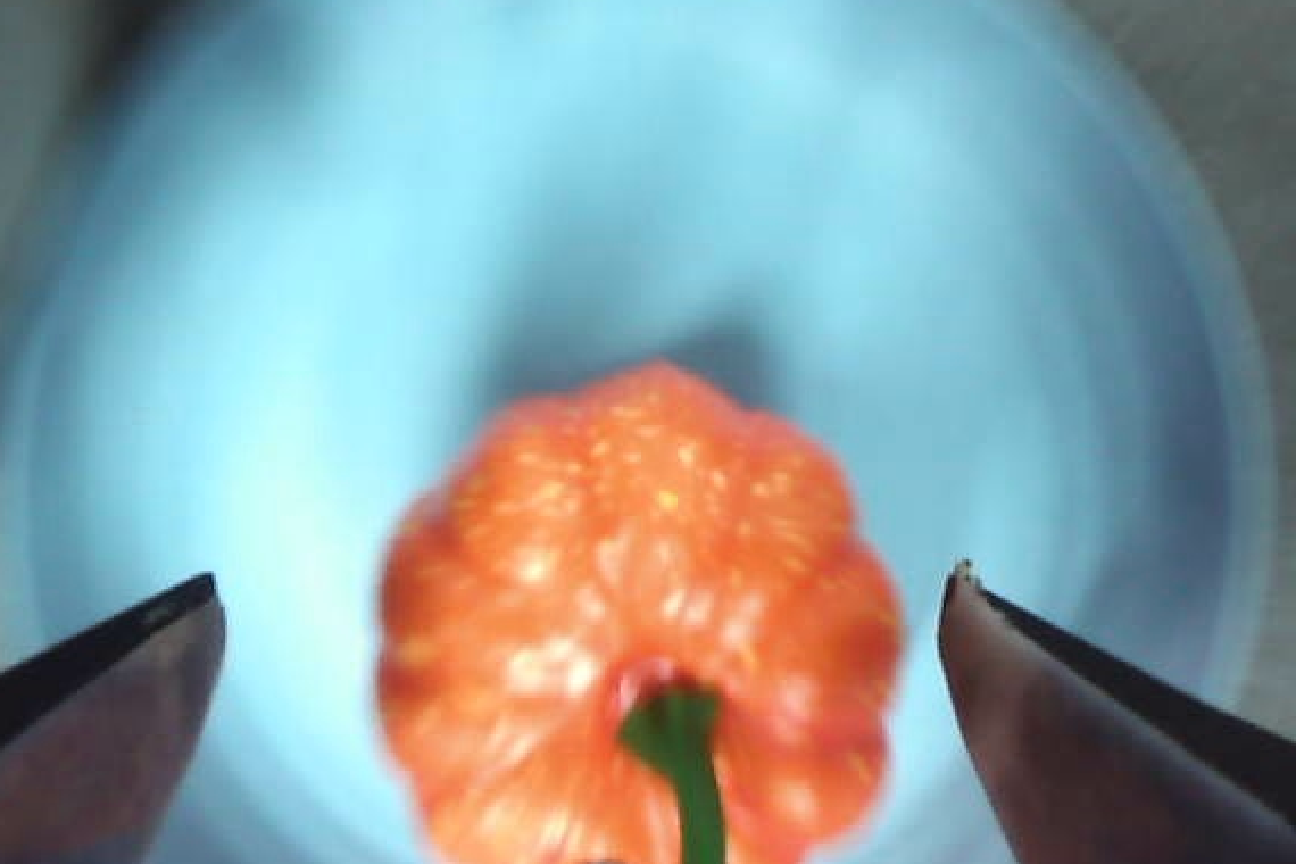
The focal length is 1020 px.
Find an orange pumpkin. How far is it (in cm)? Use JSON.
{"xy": [642, 537], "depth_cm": 13.4}
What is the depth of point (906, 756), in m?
0.190
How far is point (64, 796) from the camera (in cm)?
9.5
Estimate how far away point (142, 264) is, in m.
0.180
